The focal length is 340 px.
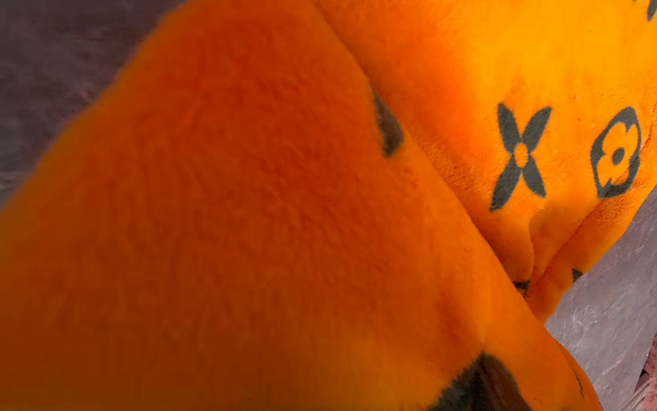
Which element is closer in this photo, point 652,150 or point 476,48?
point 476,48

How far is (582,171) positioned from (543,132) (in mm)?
55

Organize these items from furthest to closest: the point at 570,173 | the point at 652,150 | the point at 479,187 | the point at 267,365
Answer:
1. the point at 652,150
2. the point at 570,173
3. the point at 479,187
4. the point at 267,365

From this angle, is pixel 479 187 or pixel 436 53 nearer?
pixel 436 53

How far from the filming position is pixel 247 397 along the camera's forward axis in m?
0.070

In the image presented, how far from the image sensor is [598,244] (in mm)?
194

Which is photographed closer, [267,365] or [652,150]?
[267,365]

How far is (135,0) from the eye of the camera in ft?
0.315

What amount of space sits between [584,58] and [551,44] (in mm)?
30

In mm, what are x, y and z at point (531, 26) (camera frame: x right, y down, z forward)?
(68, -56, 102)

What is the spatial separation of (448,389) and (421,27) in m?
0.087

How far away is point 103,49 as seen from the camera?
0.319 ft

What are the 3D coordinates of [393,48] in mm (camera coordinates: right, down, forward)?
(18, -40, 89)

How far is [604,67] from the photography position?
139mm

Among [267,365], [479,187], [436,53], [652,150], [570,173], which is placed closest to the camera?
[267,365]

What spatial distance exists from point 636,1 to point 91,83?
0.212 m

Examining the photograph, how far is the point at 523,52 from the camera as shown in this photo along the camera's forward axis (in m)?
0.106

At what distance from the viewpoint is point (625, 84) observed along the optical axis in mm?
158

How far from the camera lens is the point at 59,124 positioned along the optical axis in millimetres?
99

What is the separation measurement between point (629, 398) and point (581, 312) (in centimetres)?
36.9

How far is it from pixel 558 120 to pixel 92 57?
16.5 centimetres

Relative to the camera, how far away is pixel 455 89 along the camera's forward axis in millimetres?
100

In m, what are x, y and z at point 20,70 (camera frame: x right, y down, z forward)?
(-0.071, -0.030, 0.093)
